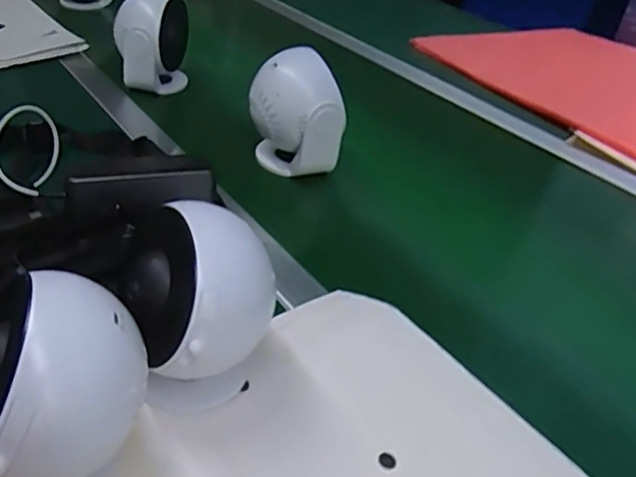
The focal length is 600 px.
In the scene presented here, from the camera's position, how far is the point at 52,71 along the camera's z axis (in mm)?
811

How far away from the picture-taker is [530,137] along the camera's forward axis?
832 millimetres

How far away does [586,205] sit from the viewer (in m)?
1.298

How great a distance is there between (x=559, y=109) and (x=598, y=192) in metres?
0.367

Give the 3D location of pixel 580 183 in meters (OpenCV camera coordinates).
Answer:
(0.513, -0.116, 1.299)

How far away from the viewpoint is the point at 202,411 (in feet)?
1.256

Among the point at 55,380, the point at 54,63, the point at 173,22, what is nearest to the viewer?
the point at 55,380

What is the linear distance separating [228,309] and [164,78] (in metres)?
0.532

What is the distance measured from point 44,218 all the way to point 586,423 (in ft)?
3.904

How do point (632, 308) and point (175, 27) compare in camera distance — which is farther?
point (632, 308)

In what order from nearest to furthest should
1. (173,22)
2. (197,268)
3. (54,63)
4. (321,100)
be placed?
(197,268) → (321,100) → (173,22) → (54,63)

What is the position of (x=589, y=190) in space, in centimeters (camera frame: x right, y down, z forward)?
(52.7, -10.1, 129.3)

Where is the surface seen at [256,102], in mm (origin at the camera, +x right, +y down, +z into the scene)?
(-67, -145, 626)

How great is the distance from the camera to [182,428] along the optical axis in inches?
14.58

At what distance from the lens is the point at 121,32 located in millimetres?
703

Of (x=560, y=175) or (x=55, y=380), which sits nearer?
(x=55, y=380)

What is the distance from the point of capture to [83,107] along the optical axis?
0.838 meters

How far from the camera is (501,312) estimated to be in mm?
1389

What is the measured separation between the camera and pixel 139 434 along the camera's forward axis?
1.160ft

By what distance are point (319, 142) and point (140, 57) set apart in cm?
29.3

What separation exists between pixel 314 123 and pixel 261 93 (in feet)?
0.236

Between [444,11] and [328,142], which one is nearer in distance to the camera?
[328,142]

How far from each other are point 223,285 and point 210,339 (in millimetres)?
31
